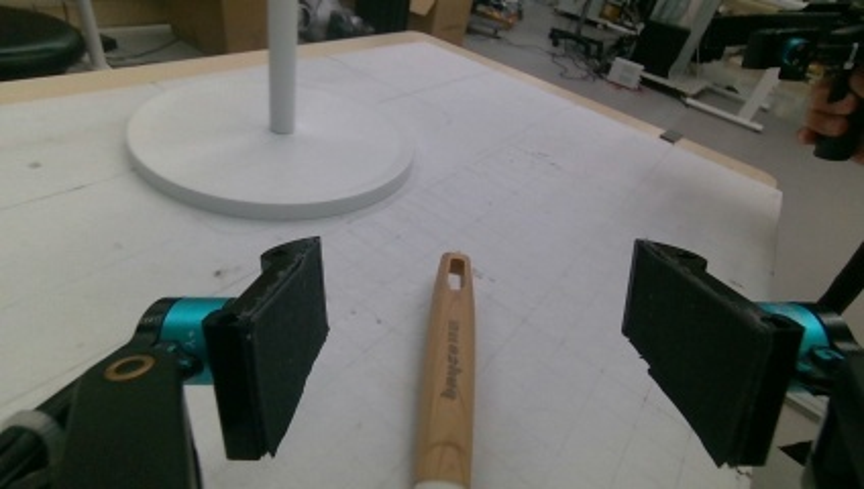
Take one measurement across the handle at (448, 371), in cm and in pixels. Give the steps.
Real size ≈ 2.2 cm
Endpoints: (422, 370), (473, 372)
Apparent size = √((473 − 422)² + (372 − 370)²) = 51 px
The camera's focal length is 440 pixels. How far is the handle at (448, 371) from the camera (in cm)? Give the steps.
Distance from the camera = focal length × real size ÷ apparent size = 440 × 2.2 ÷ 51 = 19.0 cm
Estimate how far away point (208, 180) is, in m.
0.278
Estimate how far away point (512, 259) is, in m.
0.292
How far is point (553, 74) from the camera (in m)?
3.002
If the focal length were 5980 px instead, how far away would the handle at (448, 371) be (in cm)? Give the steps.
Distance from the camera = focal length × real size ÷ apparent size = 5980 × 2.2 ÷ 51 = 258.0 cm
